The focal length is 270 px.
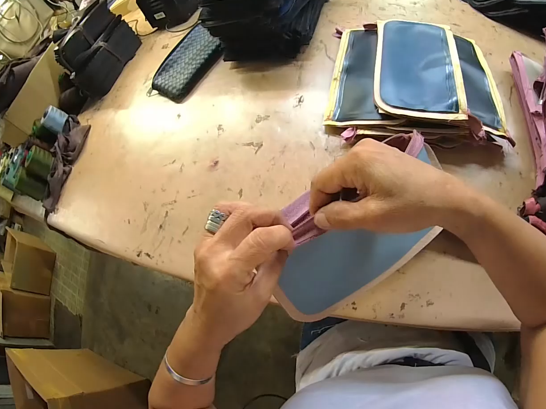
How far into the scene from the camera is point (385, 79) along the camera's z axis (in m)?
0.32

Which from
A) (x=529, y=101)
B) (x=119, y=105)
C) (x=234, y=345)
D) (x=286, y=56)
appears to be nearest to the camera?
(x=529, y=101)

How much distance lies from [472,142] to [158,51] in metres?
0.71

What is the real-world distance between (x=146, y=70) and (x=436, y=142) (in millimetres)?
648

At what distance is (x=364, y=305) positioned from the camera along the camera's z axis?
0.940 feet

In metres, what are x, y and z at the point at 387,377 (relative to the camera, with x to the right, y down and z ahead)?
(0.110, 0.175, 0.216)

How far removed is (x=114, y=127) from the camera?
0.54 m

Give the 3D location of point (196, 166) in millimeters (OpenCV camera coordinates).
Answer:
(-121, -60, 418)

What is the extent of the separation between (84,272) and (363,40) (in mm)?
1857

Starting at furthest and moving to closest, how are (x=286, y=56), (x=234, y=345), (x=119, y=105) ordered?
(x=234, y=345) > (x=119, y=105) > (x=286, y=56)

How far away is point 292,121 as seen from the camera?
0.39m

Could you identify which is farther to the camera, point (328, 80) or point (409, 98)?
point (328, 80)

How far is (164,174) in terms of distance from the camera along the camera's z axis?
0.43 metres

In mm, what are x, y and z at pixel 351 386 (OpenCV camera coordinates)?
(72, 182, 220)

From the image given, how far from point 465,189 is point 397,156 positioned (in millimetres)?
51

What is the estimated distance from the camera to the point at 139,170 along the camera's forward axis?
1.510 feet

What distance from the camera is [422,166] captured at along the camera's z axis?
0.504 feet

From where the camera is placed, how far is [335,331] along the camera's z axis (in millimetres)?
387

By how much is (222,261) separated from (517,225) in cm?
21.0

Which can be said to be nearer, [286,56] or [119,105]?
[286,56]

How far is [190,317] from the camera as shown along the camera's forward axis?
20.5 centimetres

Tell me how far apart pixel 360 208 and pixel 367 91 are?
254 mm

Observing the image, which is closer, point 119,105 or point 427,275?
point 427,275
